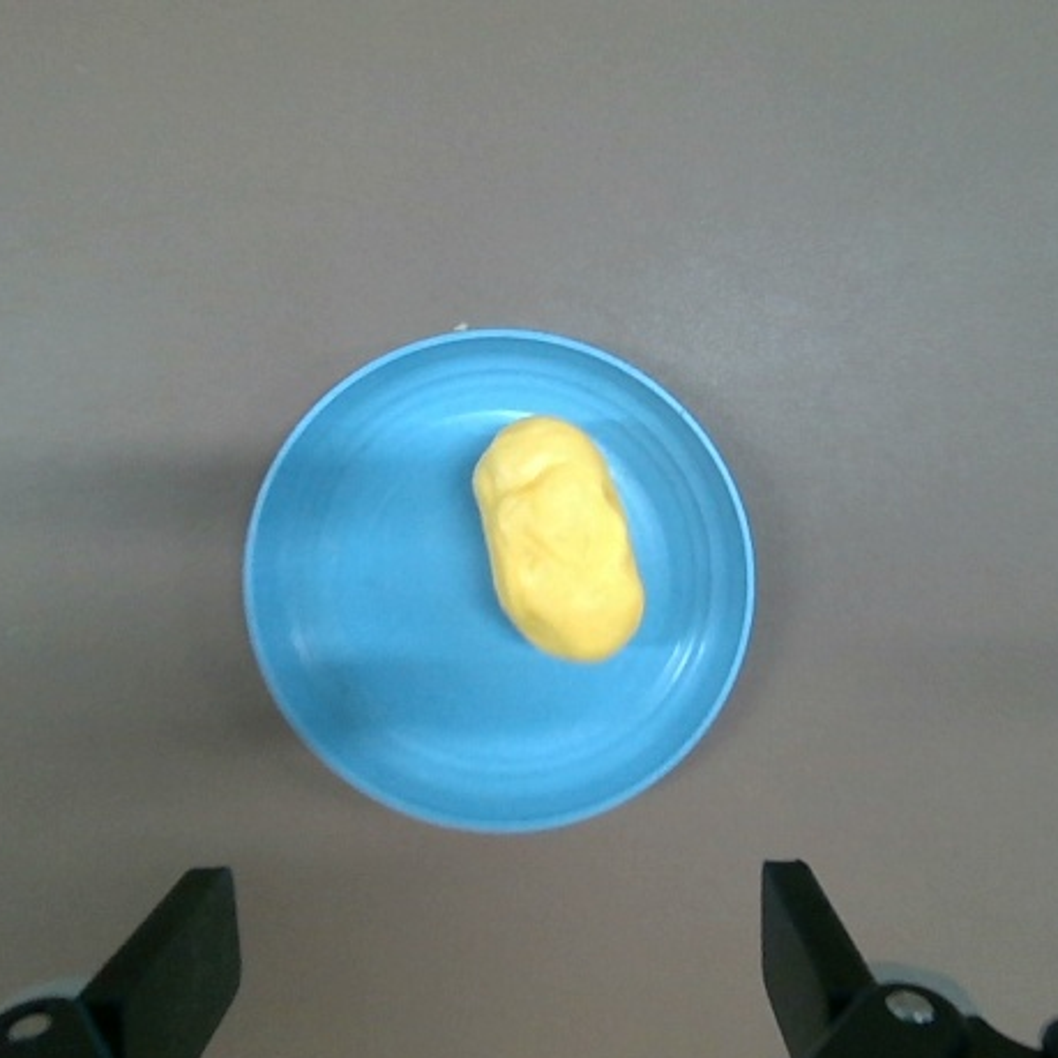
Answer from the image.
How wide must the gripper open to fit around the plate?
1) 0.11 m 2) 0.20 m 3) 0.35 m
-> 2)
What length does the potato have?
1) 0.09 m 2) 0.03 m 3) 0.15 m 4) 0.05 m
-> 1)
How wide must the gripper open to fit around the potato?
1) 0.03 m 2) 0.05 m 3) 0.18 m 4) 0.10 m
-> 2)
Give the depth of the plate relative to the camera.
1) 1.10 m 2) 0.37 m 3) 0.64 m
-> 2)
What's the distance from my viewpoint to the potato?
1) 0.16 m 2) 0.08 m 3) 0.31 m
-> 3)
